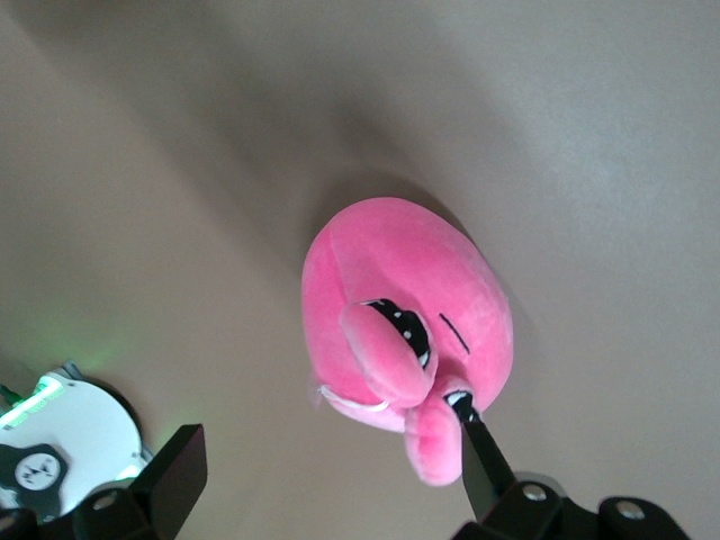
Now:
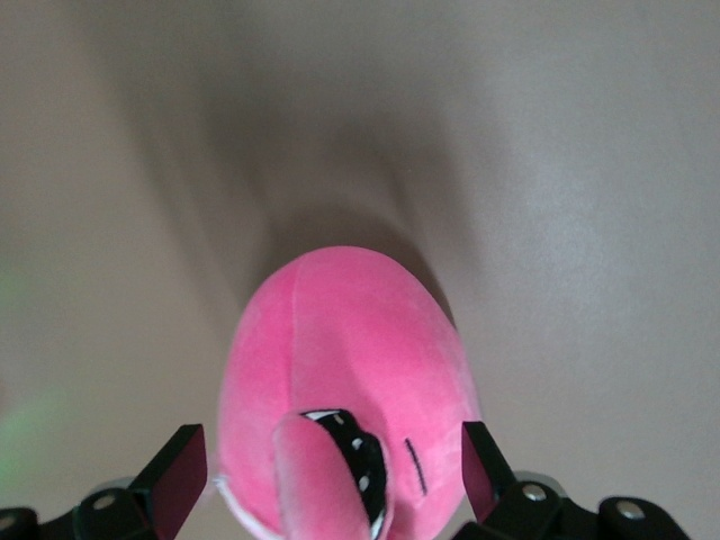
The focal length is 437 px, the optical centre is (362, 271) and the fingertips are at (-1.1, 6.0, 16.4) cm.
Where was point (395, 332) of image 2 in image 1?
[410, 243]
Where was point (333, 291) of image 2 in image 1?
[358, 230]
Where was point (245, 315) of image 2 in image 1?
[304, 272]
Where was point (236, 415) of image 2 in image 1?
[318, 339]
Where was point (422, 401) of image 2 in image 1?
[443, 284]
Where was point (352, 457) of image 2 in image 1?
[396, 321]
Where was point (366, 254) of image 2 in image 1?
[377, 200]
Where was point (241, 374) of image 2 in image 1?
[313, 309]
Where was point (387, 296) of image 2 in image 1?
[398, 221]
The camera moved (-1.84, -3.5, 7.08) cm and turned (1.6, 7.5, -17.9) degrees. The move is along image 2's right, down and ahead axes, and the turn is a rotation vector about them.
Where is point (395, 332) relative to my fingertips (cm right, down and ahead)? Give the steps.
Match in image 1: (410, 243)
Lens distortion: small
With the camera's turn undone = (410, 243) rotated by (-1.6, -7.5, 17.9) degrees = (358, 262)
Disparity in y = 262 - 332 = -70 px
Pixels from centre = 262 - 271 = -9 px
Depth = (focal length · move down - pixels from centre · move ahead) / disparity = (437 · (-3.5) - (-9) · 7.08) / (-70) = (-1529.5 - (-63.72)) / (-70) = -1465.78 / (-70) = 20.9 cm
Right of the camera = (x - centre x) · depth / focal length = (395 - 362) · 20.9 / 437 = 1.6 cm
Down from the camera = (y - centre y) · depth / focal length = (332 - 271) · 20.9 / 437 = 2.9 cm
From the fingertips = (right, down, depth) - fingertips = (1.6, 2.9, 20.9) - (-1.1, 6.0, 16.4) = (2.7, -3.1, 4.5) cm
Between the fingers? no
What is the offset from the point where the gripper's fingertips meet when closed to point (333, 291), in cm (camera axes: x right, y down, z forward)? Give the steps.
Match in image 1: (358, 230)
Lens distortion: small
With the camera's turn undone = (358, 230) rotated by (-1.6, -7.5, 17.9) degrees = (312, 234)
Disparity in y = 234 - 291 = -57 px
Pixels from centre = 234 - 271 = -37 px
Depth = (focal length · move down - pixels from centre · move ahead) / disparity = (437 · (-3.5) - (-37) · 7.08) / (-57) = (-1529.5 - (-261.96)) / (-57) = -1267.54 / (-57) = 22.2 cm
Right of the camera = (x - centre x) · depth / focal length = (333 - 362) · 22.2 / 437 = -1.5 cm
Down from the camera = (y - centre y) · depth / focal length = (291 - 271) · 22.2 / 437 = 1.0 cm
From the fingertips = (right, down, depth) - fingertips = (-1.5, 1.0, 22.2) - (-1.1, 6.0, 16.4) = (-0.4, -5.0, 5.8) cm
Between the fingers? no
